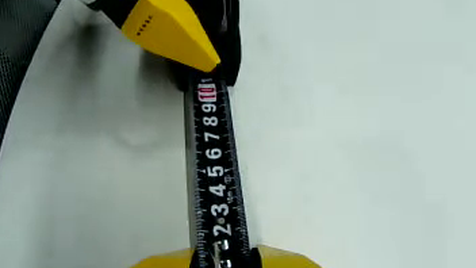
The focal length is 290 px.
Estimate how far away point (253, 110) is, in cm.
17.1
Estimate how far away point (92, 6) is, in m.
0.127
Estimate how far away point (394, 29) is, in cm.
20.7
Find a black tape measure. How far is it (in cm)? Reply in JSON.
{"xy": [222, 242], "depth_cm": 11.6}
